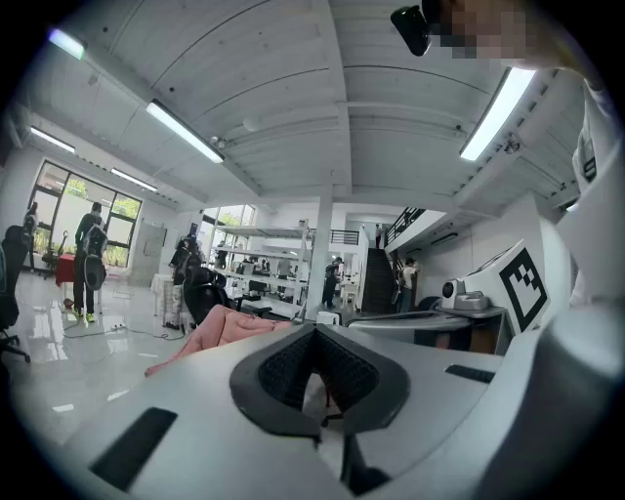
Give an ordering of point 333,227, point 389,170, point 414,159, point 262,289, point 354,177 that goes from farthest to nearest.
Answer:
point 333,227, point 262,289, point 354,177, point 389,170, point 414,159

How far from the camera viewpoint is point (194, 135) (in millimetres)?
1140

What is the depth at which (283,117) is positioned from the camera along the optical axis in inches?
52.80

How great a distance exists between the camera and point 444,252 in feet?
12.34

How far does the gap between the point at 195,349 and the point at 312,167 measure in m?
2.62

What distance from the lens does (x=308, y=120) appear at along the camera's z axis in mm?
1369

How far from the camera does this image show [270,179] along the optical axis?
8.714ft

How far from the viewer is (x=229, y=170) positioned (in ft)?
7.03

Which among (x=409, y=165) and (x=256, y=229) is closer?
(x=409, y=165)

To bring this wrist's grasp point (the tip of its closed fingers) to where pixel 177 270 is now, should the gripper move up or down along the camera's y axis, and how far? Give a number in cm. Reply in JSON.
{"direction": "down", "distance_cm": 23.2}

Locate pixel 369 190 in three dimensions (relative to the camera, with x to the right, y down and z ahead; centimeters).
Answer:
(105.2, -111.0, 249.9)

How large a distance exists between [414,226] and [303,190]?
3.37 meters

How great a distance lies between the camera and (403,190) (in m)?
2.37

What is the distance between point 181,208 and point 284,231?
4517 mm

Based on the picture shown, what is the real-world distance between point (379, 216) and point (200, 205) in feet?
23.58

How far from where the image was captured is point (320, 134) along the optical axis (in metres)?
1.55

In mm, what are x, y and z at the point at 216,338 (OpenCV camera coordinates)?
(-662, 603, 828)

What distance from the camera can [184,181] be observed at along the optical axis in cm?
268.7

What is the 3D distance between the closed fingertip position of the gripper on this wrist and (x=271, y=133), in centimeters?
222.7

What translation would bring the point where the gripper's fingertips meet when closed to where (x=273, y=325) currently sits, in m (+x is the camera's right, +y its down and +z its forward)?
(-0.274, 0.464, 0.835)

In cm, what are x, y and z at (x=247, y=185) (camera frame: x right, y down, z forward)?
(-126.8, -130.2, 262.2)

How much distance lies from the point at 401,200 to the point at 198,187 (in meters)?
4.61

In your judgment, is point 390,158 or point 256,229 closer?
point 390,158

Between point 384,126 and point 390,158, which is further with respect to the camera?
point 390,158

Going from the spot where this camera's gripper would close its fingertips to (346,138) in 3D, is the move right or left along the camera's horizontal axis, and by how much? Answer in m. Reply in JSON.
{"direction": "right", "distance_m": 0.363}

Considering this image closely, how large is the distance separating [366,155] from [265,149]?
147.5cm

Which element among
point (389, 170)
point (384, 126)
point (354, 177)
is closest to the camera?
point (384, 126)
